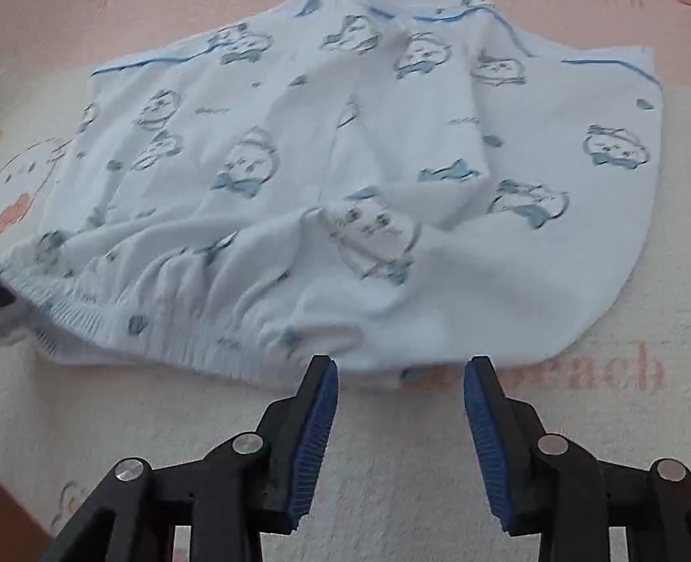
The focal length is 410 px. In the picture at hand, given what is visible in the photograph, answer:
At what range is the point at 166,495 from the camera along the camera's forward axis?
73mm

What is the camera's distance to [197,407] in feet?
0.644

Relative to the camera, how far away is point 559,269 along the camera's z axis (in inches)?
7.50

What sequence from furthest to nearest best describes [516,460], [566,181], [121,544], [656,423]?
[566,181]
[656,423]
[516,460]
[121,544]

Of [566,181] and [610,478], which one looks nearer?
[610,478]

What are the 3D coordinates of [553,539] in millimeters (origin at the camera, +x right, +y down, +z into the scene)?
(33, 44, 51)

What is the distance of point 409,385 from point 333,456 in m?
0.048

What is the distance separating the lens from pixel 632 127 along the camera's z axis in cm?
23.2

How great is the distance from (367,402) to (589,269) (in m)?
0.136

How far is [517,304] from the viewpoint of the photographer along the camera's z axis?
0.602ft

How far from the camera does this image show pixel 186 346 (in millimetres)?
184

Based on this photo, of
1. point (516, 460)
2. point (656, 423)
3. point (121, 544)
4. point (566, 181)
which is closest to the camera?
point (121, 544)

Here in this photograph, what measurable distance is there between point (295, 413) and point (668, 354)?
0.195 metres

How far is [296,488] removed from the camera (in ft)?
0.252

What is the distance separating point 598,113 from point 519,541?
285mm

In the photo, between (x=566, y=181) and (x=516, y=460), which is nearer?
(x=516, y=460)

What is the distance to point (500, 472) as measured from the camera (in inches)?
3.02

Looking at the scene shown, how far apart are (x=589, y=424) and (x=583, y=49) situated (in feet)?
1.058

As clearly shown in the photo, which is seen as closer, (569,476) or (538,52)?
(569,476)

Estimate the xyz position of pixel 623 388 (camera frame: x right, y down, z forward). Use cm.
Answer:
(13.6, 5.6, 16.4)

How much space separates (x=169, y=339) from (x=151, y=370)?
0.145ft

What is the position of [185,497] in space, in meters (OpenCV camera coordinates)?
(-0.035, 0.045, 0.073)

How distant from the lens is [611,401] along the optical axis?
163 millimetres
